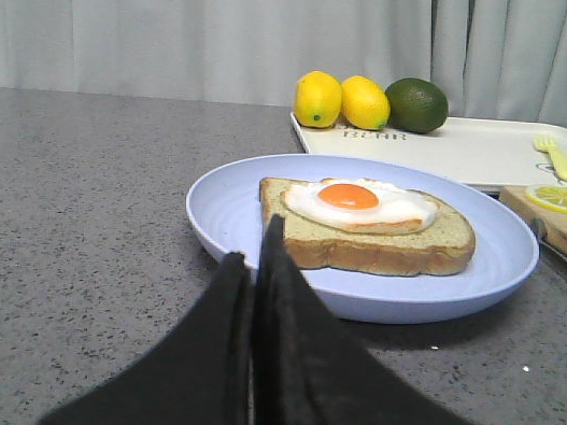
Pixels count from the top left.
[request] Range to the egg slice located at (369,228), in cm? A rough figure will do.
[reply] 33 cm
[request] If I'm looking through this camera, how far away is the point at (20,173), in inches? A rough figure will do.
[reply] 18 in
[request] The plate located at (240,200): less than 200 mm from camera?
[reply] No
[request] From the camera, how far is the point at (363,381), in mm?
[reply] 72 mm
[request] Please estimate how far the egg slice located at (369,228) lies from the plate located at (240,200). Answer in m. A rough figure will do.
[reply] 0.11 m
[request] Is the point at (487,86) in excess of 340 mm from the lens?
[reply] Yes
